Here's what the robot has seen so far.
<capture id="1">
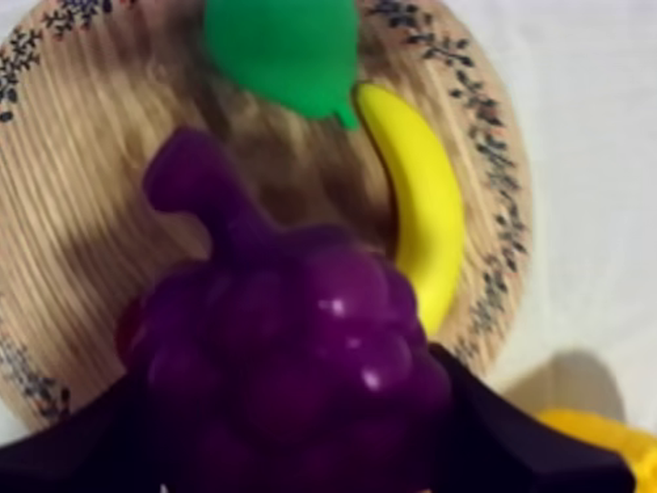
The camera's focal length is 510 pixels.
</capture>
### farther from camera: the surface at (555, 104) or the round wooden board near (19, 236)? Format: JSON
{"answer": "surface at (555, 104)"}

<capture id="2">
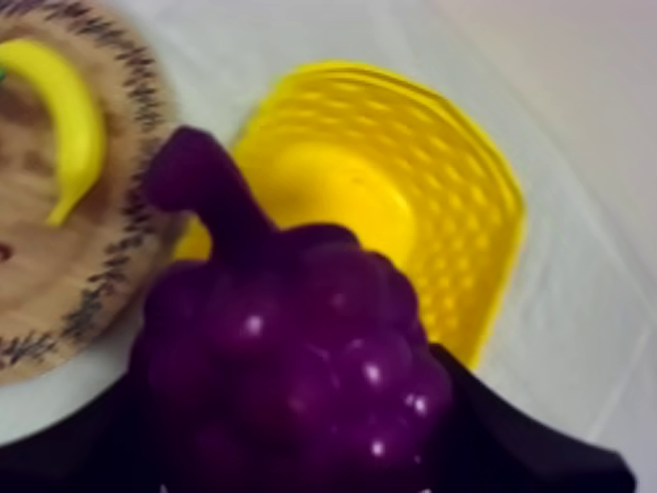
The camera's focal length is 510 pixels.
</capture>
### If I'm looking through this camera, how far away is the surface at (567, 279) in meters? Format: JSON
{"answer_m": 0.441}

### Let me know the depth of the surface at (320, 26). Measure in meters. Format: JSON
{"answer_m": 0.395}

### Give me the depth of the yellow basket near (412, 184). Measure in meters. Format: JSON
{"answer_m": 0.375}

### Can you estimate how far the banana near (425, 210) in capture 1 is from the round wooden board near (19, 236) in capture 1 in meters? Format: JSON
{"answer_m": 0.189}

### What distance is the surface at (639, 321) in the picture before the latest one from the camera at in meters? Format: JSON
{"answer_m": 0.327}

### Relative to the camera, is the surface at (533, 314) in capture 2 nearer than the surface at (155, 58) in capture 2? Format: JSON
{"answer": false}

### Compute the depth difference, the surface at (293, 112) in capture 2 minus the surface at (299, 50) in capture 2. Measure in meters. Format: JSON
{"answer_m": -0.073}

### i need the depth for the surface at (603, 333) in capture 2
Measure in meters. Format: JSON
{"answer_m": 0.450}

